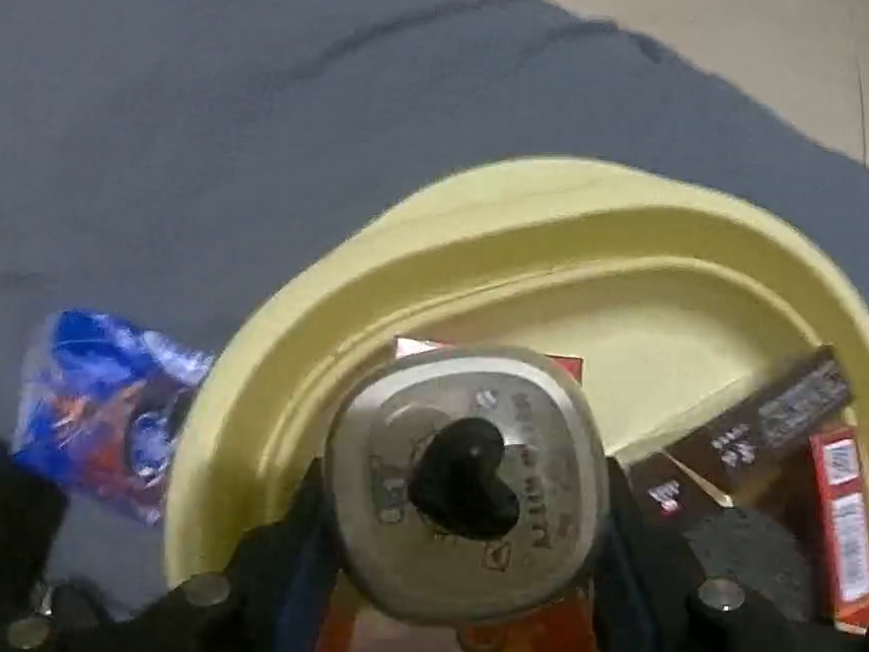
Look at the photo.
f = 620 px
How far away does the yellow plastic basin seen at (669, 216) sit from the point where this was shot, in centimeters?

20 centimeters

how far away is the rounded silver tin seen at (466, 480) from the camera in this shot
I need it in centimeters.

9 centimeters

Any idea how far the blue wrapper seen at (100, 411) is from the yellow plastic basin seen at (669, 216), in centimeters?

20 centimeters

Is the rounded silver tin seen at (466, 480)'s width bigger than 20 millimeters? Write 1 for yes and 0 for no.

1

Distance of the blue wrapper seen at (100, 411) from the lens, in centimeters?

17 centimeters

